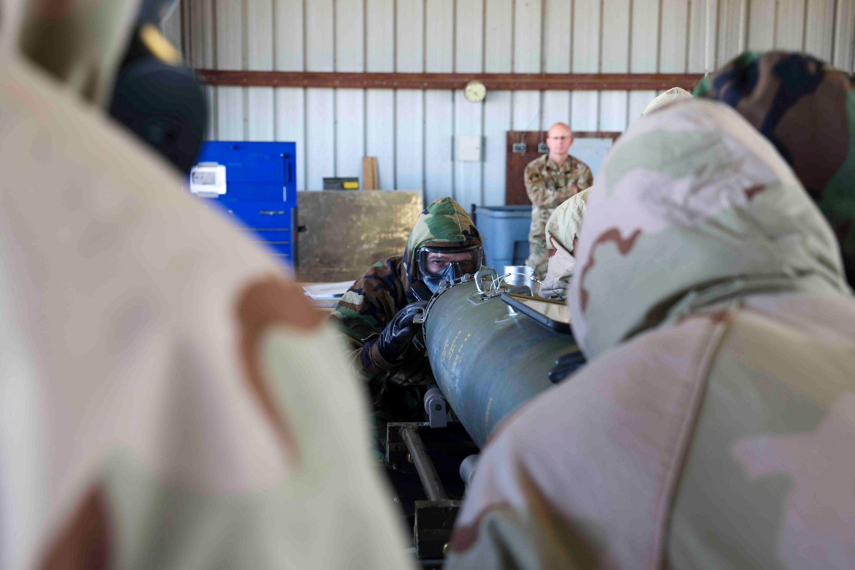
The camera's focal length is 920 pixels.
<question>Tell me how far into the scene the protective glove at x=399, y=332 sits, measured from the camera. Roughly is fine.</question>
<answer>From the lens, the protective glove at x=399, y=332 is about 234 cm away.</answer>
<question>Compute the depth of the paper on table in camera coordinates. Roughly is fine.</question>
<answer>Relative to the camera, the paper on table sits at a depth of 410 cm.</answer>
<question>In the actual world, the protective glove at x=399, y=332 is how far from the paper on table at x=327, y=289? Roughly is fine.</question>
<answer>The direct distance between the protective glove at x=399, y=332 and the paper on table at x=327, y=289 works out to 180 cm.</answer>
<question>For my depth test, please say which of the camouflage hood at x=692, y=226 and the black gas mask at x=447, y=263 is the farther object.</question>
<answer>From the camera's viewpoint, the farther of the camouflage hood at x=692, y=226 and the black gas mask at x=447, y=263 is the black gas mask.</answer>
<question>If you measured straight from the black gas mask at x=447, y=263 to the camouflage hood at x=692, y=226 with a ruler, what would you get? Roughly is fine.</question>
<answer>A straight line from the black gas mask at x=447, y=263 to the camouflage hood at x=692, y=226 would be 140 cm long.</answer>
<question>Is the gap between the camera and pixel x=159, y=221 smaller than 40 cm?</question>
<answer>no</answer>
